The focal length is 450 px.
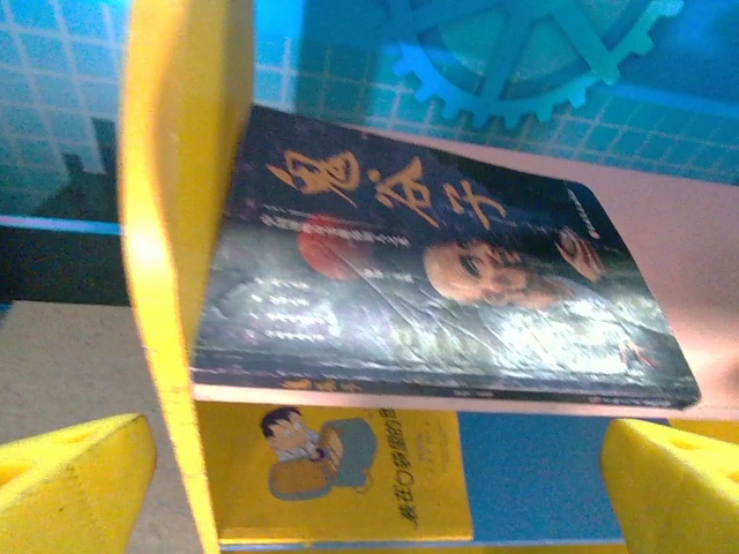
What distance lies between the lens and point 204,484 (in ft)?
0.780

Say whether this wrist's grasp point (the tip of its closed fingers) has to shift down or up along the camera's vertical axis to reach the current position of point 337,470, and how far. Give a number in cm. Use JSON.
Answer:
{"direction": "down", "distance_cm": 13.6}

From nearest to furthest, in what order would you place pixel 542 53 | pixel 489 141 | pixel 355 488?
1. pixel 355 488
2. pixel 542 53
3. pixel 489 141

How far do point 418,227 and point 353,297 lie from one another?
5.6cm

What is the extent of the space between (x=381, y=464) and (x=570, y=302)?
0.263 metres

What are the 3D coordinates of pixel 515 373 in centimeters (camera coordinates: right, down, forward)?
(5.8, 3.8, 17.8)

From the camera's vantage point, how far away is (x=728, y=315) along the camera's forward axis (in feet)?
0.824

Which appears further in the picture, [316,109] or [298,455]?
[316,109]

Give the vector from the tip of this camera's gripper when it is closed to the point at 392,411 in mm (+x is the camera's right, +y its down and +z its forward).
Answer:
(21, 96, 341)

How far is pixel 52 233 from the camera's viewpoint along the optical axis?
533 mm

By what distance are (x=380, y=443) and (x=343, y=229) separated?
0.901 feet

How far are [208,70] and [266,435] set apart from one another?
13.19 inches

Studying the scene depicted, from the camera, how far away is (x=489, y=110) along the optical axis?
0.472 meters

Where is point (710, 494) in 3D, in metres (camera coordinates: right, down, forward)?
(0.049, 0.031, 0.064)

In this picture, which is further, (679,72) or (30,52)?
(679,72)

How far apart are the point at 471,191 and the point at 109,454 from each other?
214mm

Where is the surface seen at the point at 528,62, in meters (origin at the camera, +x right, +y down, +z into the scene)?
(0.156, -0.210, 0.438)

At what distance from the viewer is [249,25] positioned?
222mm

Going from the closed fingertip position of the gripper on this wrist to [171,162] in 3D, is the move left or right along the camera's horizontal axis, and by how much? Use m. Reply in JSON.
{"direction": "left", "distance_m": 0.051}

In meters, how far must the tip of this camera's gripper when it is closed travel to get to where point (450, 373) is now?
0.085

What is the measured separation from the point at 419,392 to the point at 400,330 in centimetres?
2.5

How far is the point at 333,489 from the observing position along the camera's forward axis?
382 mm

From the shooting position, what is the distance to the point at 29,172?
474 millimetres

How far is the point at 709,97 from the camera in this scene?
0.482 metres

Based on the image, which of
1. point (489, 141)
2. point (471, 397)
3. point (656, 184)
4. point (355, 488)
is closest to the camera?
point (471, 397)

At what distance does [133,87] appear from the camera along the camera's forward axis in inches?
4.06
